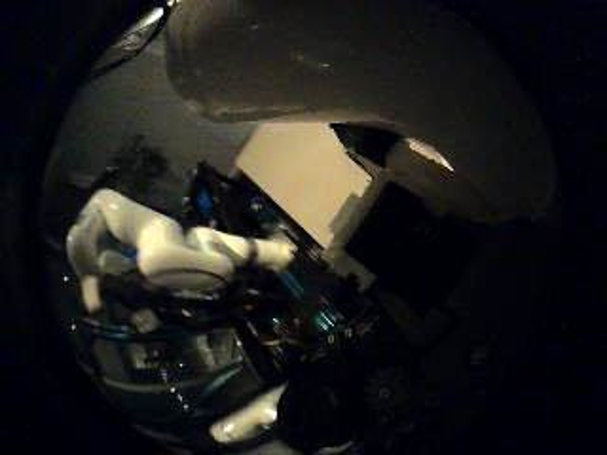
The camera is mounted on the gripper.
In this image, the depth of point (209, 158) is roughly 175.8 centimetres.
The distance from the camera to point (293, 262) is 51.3 centimetres.
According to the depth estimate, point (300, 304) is 46.1 centimetres from the camera.
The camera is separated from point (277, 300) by 51.1 centimetres.
